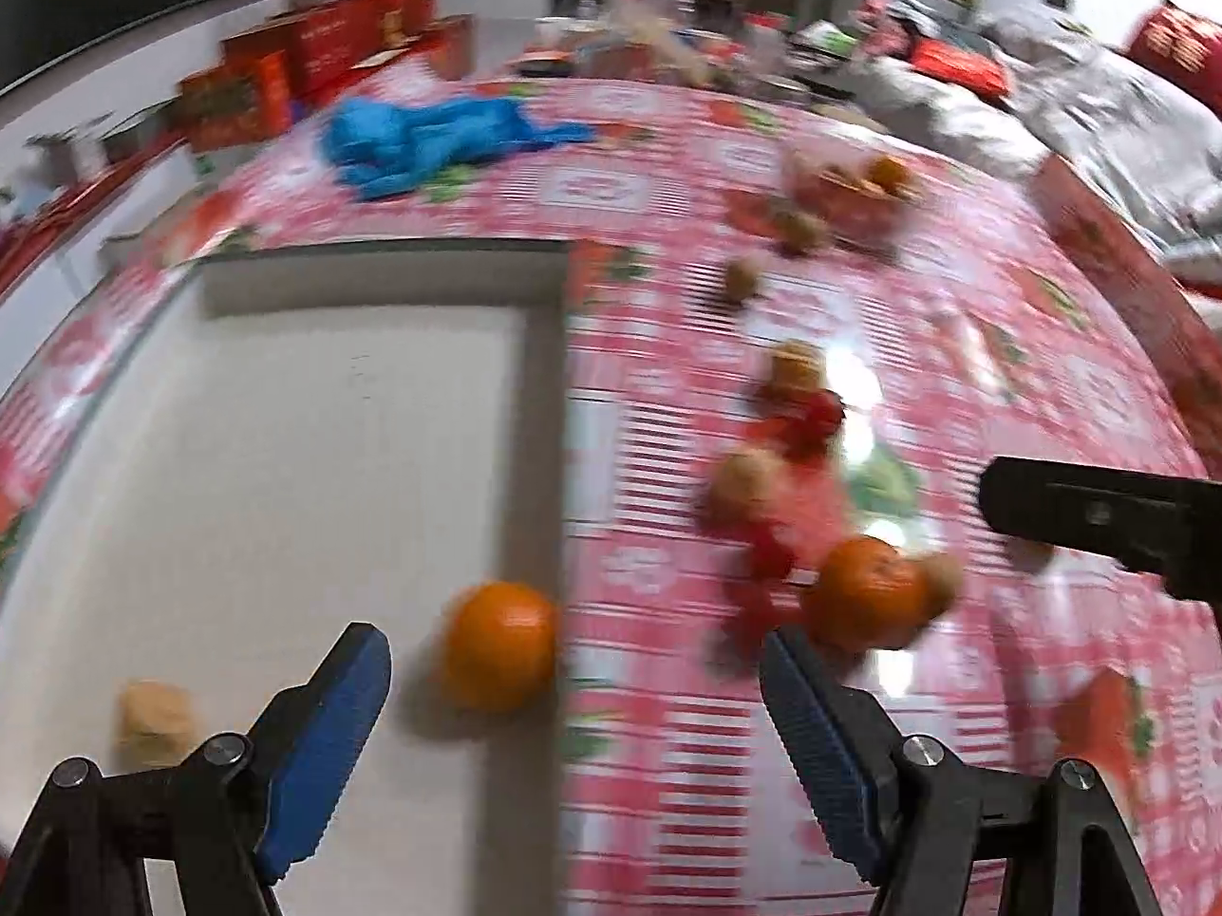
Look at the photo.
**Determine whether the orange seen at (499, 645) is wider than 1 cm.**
Yes

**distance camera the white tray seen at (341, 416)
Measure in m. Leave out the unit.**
0.232

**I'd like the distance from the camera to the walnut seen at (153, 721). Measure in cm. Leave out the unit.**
12.6

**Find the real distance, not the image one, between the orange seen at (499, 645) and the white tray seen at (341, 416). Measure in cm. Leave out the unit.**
13.5

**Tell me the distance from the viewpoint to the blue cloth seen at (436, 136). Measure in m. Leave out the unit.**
0.375

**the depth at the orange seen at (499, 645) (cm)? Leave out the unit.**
14.6

